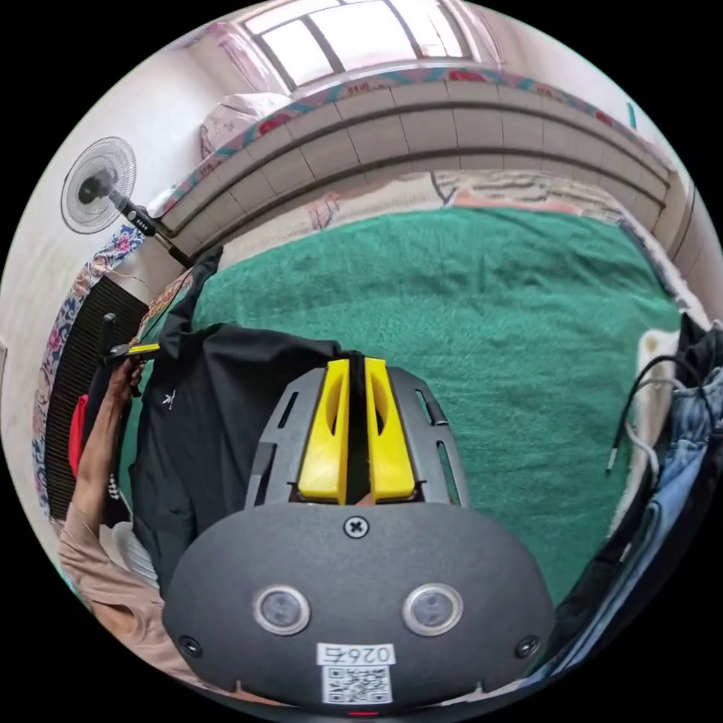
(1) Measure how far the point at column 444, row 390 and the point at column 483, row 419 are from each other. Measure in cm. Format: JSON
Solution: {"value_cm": 6.6}
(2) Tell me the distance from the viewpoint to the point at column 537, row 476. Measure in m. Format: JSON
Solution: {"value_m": 0.189}
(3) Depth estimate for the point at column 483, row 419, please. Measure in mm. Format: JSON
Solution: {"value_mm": 240}
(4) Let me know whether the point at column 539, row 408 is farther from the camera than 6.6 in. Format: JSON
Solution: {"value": true}
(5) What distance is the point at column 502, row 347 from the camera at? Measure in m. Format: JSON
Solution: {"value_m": 0.262}
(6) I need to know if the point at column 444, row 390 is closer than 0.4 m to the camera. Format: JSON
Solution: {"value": true}
